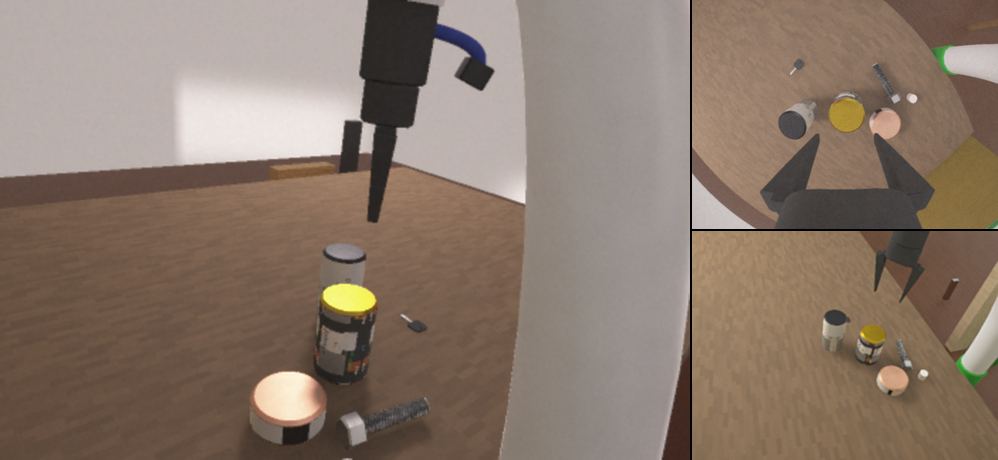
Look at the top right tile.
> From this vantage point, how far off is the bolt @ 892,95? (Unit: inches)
13.8in
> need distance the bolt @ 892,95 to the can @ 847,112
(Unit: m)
0.144m
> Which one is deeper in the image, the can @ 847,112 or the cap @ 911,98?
the cap
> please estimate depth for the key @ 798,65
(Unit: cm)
35.6cm
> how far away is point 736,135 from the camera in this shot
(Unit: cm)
43.9cm
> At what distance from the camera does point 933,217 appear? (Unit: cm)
36.1cm
